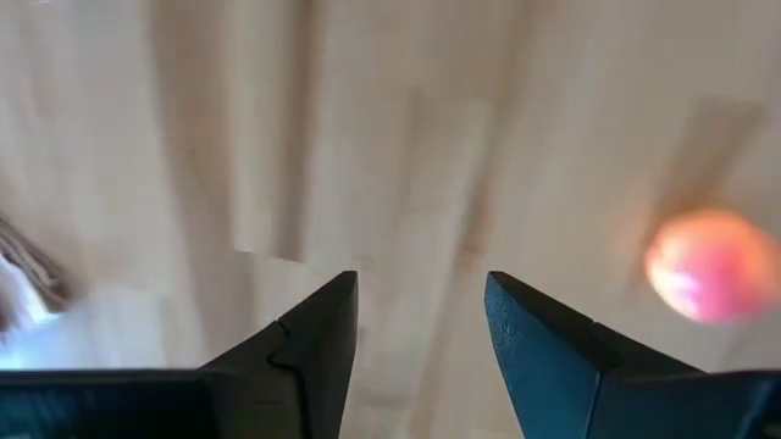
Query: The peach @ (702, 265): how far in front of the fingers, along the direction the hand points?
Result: approximately 0.072 m
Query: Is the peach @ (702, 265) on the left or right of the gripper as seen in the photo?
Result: right
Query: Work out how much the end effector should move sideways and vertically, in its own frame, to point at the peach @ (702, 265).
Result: right: 0.136 m and down: 0.027 m
